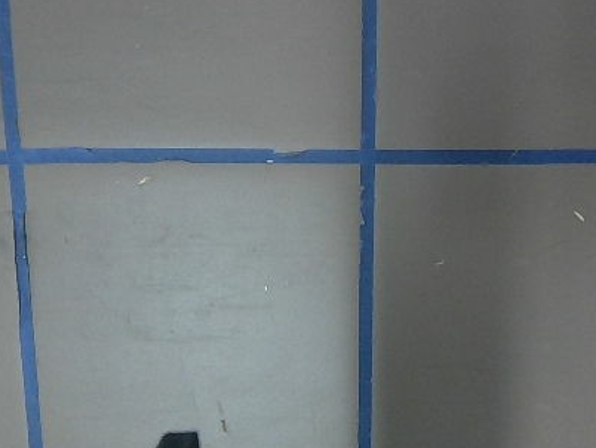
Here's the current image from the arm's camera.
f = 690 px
The camera sees the point at (97,242) at a depth of 499 millimeters.
The estimated distance from the point at (358,146) to the point at (117,328) is 214 millimeters.
Measured from the camera, the point at (177,89) is 482 millimeters away.
The estimated depth of the point at (117,328) from the camera is 504 millimeters.
